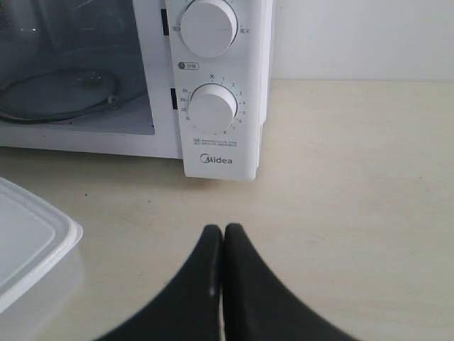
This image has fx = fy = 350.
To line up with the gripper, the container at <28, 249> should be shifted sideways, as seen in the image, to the right.
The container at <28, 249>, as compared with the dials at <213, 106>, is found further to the left in the image.
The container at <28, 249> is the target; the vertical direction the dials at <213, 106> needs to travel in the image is down.
